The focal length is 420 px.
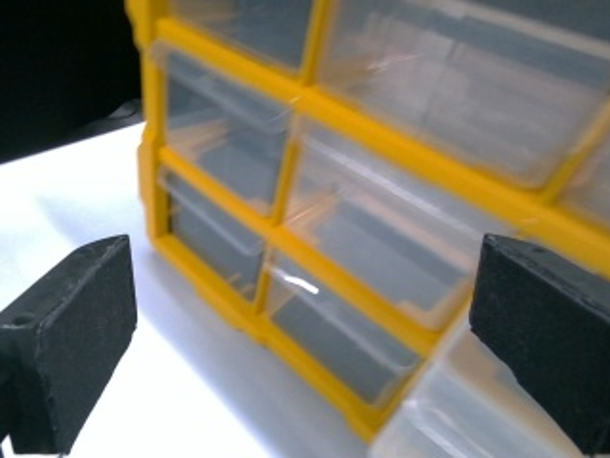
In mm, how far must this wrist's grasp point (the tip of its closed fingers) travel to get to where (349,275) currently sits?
141

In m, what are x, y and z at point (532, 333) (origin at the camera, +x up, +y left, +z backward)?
(-0.020, -0.044, -0.085)

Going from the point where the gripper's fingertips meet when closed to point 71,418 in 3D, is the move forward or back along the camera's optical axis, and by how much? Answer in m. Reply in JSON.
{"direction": "back", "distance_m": 0.046}

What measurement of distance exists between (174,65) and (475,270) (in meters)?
0.211

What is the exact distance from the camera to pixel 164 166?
1.058 ft

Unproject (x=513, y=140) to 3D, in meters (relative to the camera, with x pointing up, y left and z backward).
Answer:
(0.034, -0.079, -0.166)

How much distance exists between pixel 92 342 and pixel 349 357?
23.3 cm

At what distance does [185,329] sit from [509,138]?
0.272 meters

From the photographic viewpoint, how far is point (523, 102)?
15.9cm

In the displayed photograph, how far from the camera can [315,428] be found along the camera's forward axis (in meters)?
0.298

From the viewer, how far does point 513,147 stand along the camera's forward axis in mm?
167

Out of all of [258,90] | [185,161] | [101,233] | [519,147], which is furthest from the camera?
[101,233]

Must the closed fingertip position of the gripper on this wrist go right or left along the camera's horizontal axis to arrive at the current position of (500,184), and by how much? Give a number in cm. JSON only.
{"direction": "right", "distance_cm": 7.9}

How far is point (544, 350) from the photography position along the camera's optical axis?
82 mm

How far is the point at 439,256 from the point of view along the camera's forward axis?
0.207 metres

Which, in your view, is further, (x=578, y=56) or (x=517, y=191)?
(x=517, y=191)

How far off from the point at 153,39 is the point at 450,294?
23.7 cm

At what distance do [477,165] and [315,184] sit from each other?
0.090 m

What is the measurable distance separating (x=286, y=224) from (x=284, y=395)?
13.6cm

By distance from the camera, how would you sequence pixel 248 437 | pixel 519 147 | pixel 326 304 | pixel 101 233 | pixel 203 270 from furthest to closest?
1. pixel 101 233
2. pixel 203 270
3. pixel 248 437
4. pixel 326 304
5. pixel 519 147

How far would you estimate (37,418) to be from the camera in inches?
2.44

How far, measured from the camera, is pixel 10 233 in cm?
37.1

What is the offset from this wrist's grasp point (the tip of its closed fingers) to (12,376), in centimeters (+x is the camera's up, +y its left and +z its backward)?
(-1.6, 4.4, 5.3)

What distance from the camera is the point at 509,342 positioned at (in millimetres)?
91

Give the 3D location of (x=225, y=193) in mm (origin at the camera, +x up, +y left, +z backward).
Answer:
(25, 56, -289)
